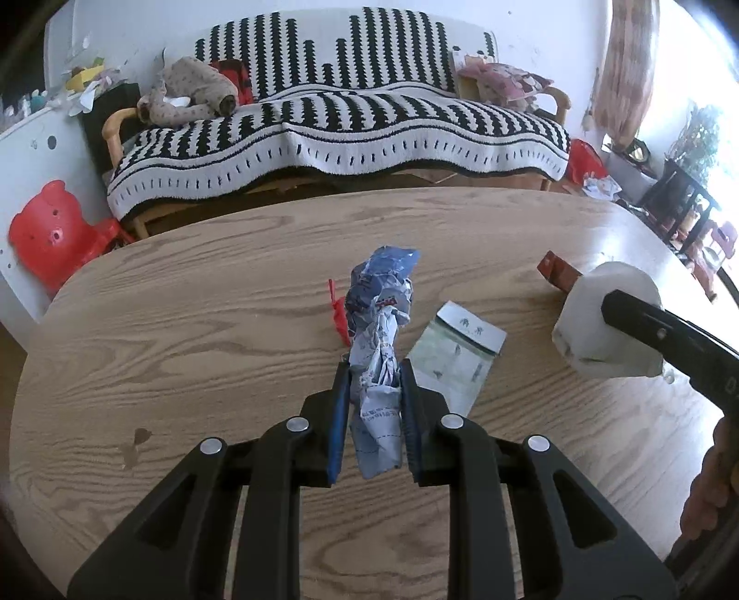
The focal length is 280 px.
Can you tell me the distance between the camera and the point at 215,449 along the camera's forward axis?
2.52 inches

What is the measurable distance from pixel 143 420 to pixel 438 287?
10.70 inches

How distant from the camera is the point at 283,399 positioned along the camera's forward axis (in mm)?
175

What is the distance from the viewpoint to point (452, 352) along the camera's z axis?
0.187 metres

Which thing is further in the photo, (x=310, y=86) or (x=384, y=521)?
(x=310, y=86)

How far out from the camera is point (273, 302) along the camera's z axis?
9.11 inches

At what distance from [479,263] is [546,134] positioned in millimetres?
914

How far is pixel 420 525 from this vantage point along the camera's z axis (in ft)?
0.403

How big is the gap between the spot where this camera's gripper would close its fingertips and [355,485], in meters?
0.074

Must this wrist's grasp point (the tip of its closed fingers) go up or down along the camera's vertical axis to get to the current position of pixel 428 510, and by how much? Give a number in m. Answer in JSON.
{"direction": "down", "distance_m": 0.087}

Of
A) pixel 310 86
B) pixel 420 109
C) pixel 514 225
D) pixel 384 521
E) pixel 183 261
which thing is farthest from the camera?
pixel 310 86

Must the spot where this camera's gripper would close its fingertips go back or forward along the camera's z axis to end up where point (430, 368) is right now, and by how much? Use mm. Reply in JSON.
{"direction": "forward", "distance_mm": 48}

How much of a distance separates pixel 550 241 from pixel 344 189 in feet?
1.967

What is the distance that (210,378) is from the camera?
0.594 feet

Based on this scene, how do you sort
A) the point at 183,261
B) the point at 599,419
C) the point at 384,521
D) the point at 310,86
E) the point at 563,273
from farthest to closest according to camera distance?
the point at 310,86 → the point at 183,261 → the point at 563,273 → the point at 599,419 → the point at 384,521

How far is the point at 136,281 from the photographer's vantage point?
0.810 feet

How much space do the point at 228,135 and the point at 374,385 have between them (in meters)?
0.777

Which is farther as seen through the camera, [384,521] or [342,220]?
[342,220]

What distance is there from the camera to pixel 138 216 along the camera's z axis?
2.061 ft

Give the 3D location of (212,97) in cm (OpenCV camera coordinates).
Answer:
(-50.5, -64.7, 62.9)

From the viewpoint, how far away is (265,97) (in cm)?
87.3

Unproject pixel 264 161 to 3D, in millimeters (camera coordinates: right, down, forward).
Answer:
(-280, -365, 649)

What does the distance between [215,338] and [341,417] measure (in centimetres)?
16.6

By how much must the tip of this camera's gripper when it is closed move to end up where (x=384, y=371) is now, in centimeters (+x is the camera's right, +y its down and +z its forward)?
(0.6, -0.7, -2.3)

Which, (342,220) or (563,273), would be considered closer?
(563,273)

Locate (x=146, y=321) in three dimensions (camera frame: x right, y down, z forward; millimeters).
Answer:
(-217, 20, 212)

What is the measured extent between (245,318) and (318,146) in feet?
1.985
